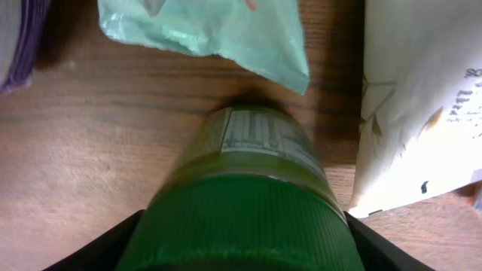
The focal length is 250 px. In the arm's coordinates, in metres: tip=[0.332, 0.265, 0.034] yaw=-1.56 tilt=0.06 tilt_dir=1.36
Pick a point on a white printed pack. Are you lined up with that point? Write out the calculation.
White printed pack: at (419, 160)
Where the gripper would land: (243, 167)
Offset right in the image ≈ 0.066 m
Offset up in the image ≈ 0.025 m
Image right, in the arm's axes = (cos(yaw), sin(yaw)) = (cos(-1.56), sin(-1.56)) = (0.011, -1.000)
Image up, in the arm's axes = (-sin(yaw), cos(yaw)) = (1.000, 0.011)
Move = offset right × image right + offset up × image up = 0.066 × (0.011, -1.000) + 0.025 × (1.000, 0.011) = (0.026, -0.066) m
New position = tip + move = (0.332, 0.265) + (0.026, -0.066) = (0.358, 0.199) m
Length of the move = √(0.026² + (-0.066)²) = 0.071 m
Lined up (within 0.02 m)? 0.071 ≥ 0.02, so no
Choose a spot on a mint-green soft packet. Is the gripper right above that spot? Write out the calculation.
Mint-green soft packet: at (246, 30)
Where the gripper would land: (243, 167)
Offset right in the image ≈ 0.002 m
Offset up in the image ≈ 0.069 m
Image right, in the arm's axes = (cos(yaw), sin(yaw)) = (cos(-1.56), sin(-1.56)) = (0.011, -1.000)
Image up, in the arm's axes = (-sin(yaw), cos(yaw)) = (1.000, 0.011)
Move = offset right × image right + offset up × image up = 0.002 × (0.011, -1.000) + 0.069 × (1.000, 0.011) = (0.069, -0.001) m
New position = tip + move = (0.332, 0.265) + (0.069, -0.001) = (0.401, 0.264) m
Length of the move = √(0.069² + (-0.001)²) = 0.069 m
Lined up (within 0.02 m)? 0.069 ≥ 0.02, so no
